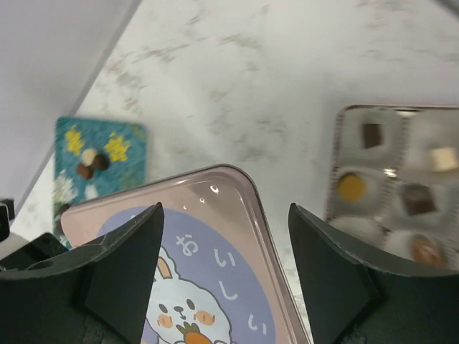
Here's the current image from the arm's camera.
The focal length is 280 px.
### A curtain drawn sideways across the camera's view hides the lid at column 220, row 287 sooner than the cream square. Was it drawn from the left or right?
left

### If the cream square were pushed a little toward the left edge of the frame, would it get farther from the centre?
no

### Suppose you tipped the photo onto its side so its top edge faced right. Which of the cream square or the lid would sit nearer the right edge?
the cream square

